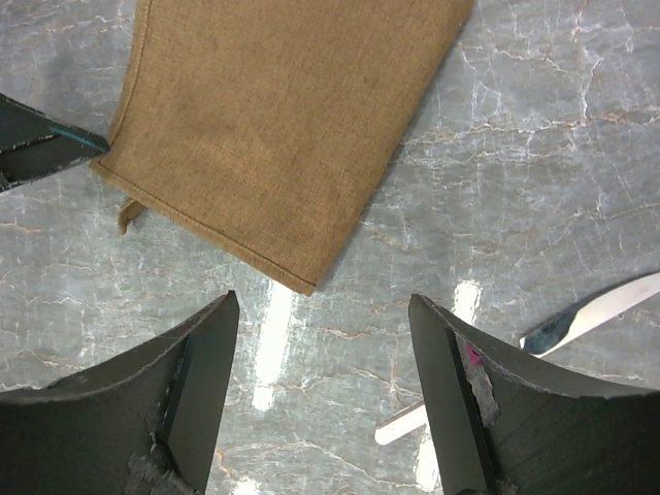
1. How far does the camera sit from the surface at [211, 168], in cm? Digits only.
32.0
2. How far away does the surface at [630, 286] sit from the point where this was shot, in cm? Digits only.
25.9
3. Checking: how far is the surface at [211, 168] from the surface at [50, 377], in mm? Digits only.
253
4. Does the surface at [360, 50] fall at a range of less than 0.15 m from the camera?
no
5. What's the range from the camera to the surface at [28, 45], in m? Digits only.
0.366
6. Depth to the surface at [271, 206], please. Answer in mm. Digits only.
307
